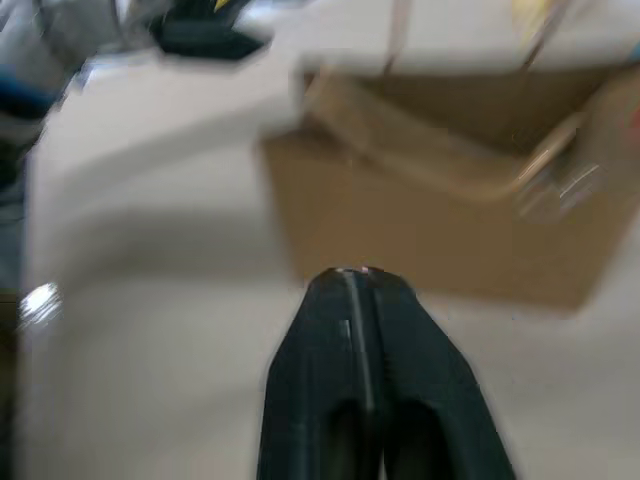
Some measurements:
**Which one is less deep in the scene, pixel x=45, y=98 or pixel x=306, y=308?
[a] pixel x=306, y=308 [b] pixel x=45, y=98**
[a] pixel x=306, y=308

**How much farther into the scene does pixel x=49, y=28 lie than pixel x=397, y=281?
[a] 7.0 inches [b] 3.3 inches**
[a] 7.0 inches

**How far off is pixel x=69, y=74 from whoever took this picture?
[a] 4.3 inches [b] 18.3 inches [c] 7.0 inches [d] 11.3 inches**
[d] 11.3 inches

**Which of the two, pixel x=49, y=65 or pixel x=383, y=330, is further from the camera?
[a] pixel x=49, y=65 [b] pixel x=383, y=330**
[a] pixel x=49, y=65

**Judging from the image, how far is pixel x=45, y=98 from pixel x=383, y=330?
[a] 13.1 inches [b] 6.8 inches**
[a] 13.1 inches

